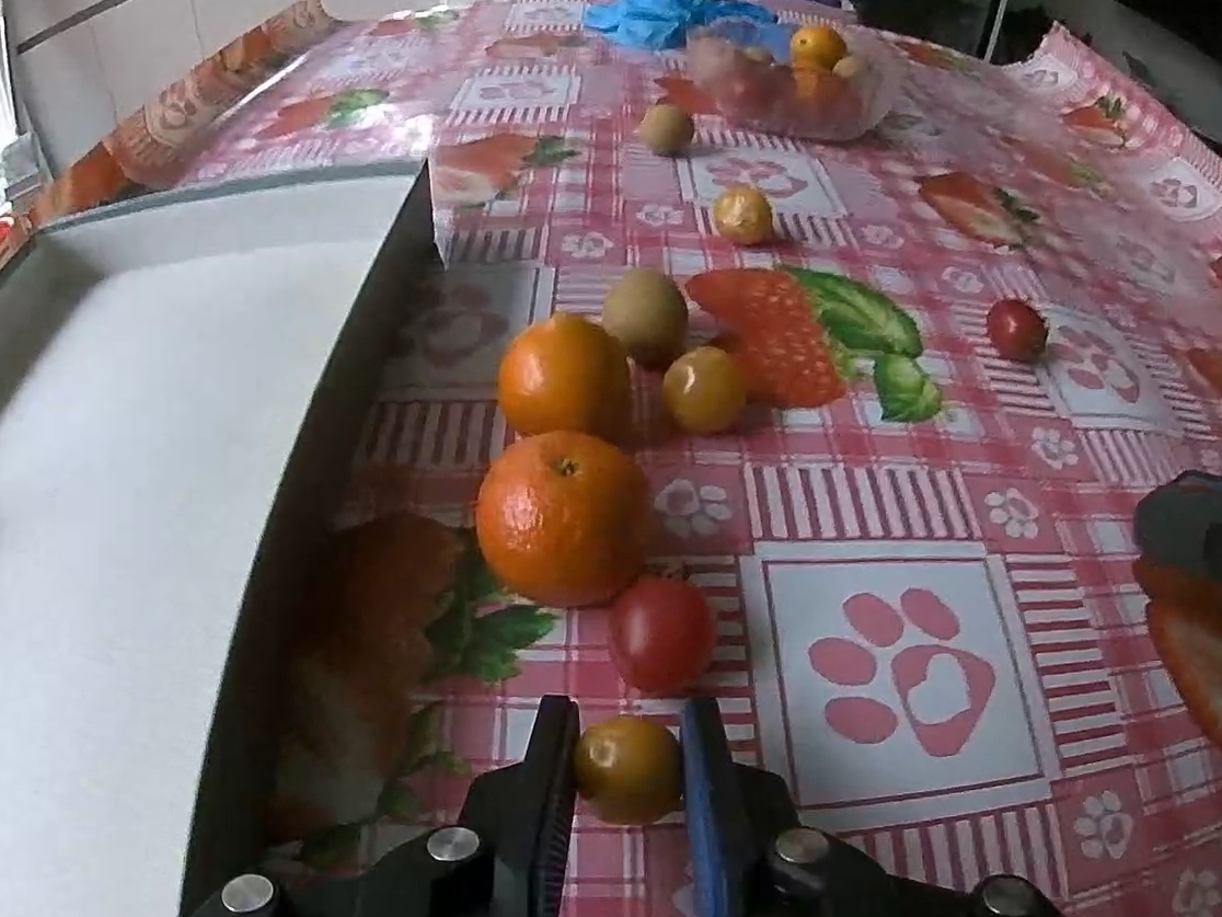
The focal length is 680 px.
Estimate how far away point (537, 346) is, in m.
0.163
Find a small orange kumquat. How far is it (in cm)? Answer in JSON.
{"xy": [626, 769], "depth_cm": 10.8}
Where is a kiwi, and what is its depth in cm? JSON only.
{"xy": [646, 317], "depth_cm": 18.9}
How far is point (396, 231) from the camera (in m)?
0.191
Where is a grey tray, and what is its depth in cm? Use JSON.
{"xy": [318, 408], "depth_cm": 14.8}
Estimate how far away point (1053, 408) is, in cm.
20.9
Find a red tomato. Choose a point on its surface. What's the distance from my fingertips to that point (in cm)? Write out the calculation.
Where the fingertips would meet: pixel (628, 718), depth ≈ 13.1 cm
Red tomato: pixel (659, 634), depth ≈ 13.4 cm
Forward = object depth − fingertip depth = 13.4 − 13.1 = 0.3 cm
Right of the fingertips ≈ 0.6 cm
Down from the fingertips ≈ -1.6 cm
Distance = √(forward² + right² + down²) = √(0.3² + 0.6² + (-1.6)²) = 1.7 cm
